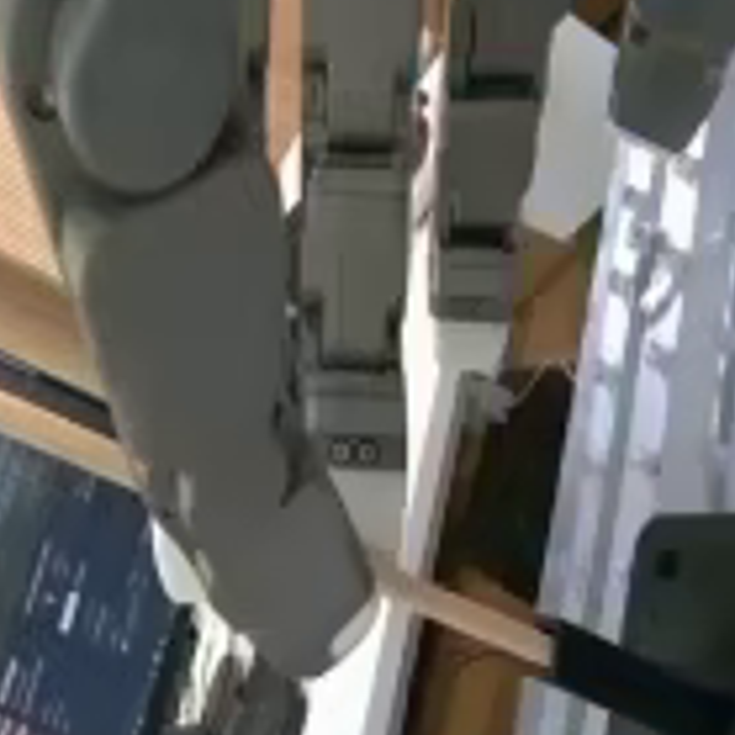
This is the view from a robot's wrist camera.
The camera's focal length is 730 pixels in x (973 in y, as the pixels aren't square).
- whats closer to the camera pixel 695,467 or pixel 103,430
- pixel 695,467
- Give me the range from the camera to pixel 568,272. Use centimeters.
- 191.9 centimeters
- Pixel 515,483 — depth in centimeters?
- 93.2 centimeters
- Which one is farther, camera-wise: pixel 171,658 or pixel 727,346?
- pixel 171,658
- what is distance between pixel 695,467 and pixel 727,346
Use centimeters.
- 2.8 centimeters
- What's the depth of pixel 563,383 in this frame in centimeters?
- 90.0 centimeters
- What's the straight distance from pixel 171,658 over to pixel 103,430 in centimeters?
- 20.9 centimeters
